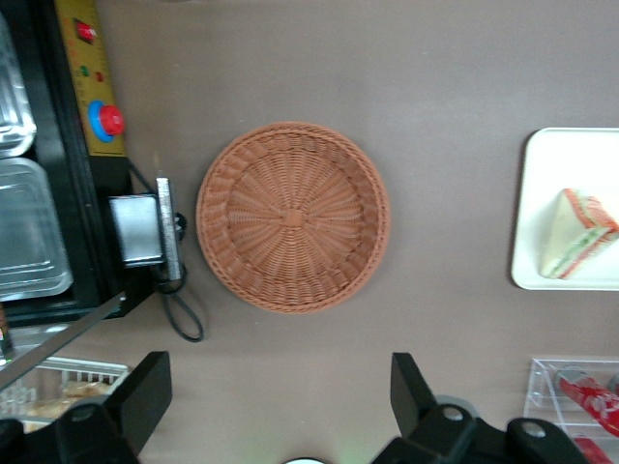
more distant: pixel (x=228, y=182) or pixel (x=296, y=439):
pixel (x=296, y=439)
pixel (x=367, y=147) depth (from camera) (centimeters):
59.8
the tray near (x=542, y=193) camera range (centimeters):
60.6
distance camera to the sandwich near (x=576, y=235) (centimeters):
54.7
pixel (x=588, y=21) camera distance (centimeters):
55.7
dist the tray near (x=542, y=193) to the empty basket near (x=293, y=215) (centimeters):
40.5
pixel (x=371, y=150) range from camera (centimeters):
59.9
